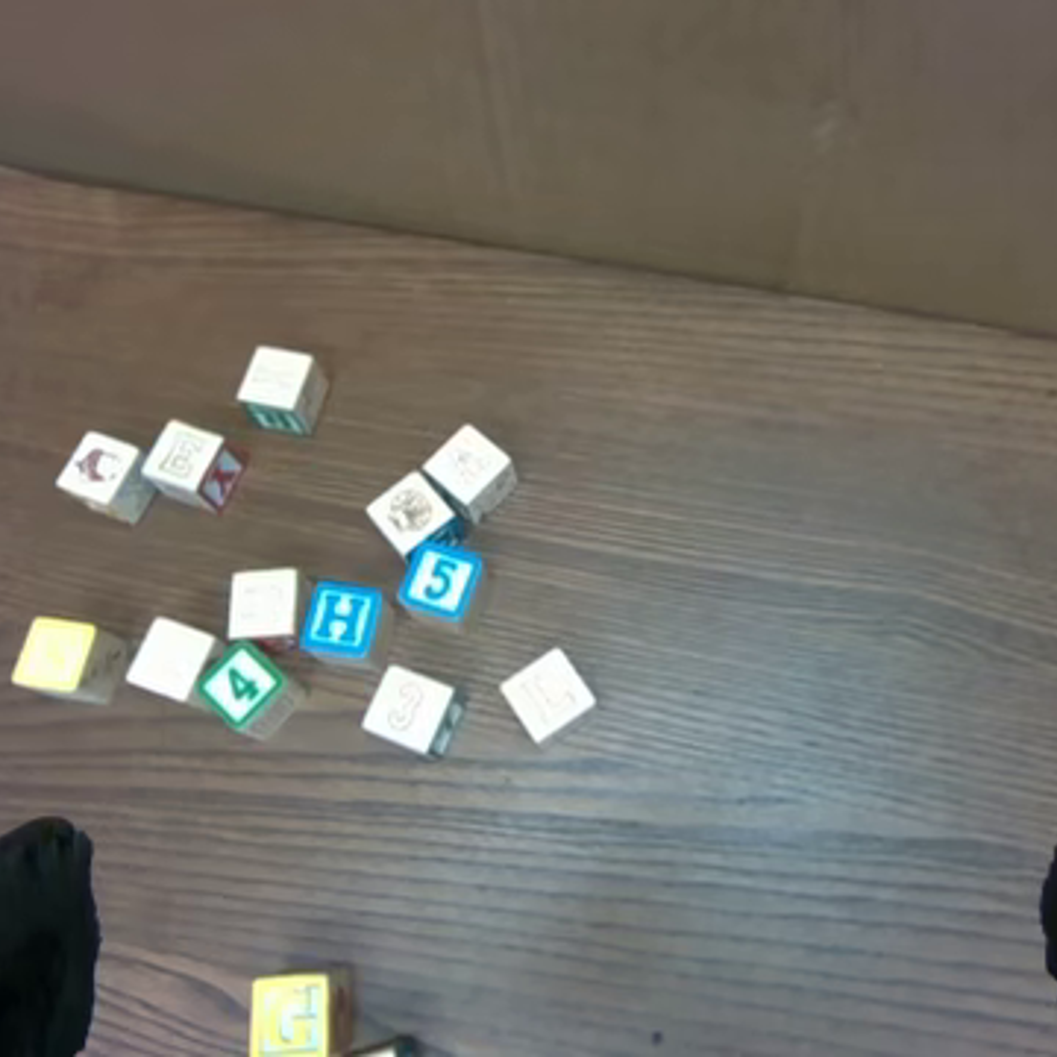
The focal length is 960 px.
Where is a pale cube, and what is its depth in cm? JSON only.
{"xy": [412, 714], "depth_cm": 40.0}
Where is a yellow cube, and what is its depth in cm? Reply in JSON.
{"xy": [300, 999], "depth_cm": 36.1}
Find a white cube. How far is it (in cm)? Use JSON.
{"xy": [101, 480], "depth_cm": 45.0}
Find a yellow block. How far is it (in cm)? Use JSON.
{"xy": [54, 659], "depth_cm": 41.7}
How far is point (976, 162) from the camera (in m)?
0.40
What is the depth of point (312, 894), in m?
0.40
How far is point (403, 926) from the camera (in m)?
0.40
